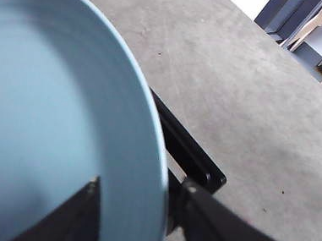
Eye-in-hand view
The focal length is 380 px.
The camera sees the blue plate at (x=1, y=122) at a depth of 17 cm.
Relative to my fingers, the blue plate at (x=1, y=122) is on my left.
